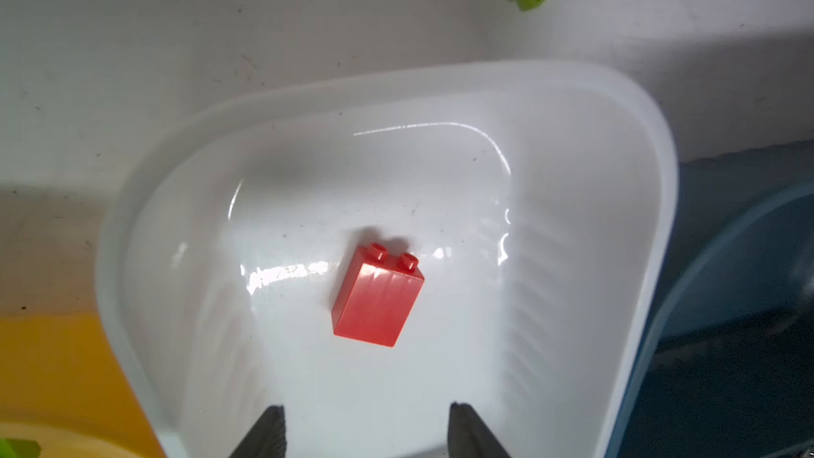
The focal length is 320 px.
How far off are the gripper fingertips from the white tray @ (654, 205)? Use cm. 10.7 cm.
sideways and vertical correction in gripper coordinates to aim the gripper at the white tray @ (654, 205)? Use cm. 8.8 cm to the right / 5.2 cm up.
